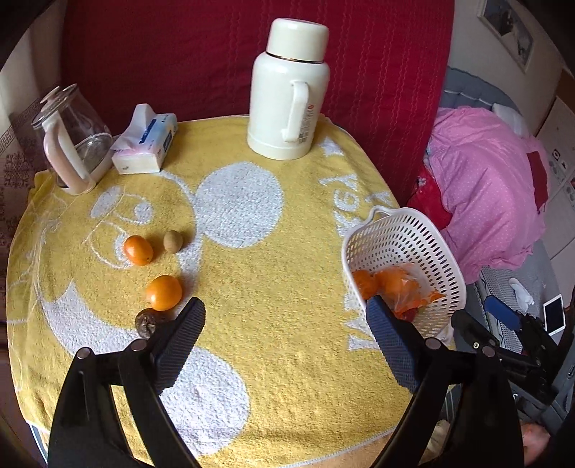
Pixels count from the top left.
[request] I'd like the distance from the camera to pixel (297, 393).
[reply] ~20.4 centimetres
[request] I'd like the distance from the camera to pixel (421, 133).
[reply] ~87.6 centimetres
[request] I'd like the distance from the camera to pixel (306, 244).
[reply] ~30.2 centimetres
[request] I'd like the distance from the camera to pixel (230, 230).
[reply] ~29.6 centimetres
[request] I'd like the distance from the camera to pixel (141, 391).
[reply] ~4.6 centimetres
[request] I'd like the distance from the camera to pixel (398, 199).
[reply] ~116.3 centimetres
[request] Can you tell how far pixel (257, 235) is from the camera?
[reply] ~29.8 centimetres
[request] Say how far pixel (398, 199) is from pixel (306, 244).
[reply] ~109.5 centimetres
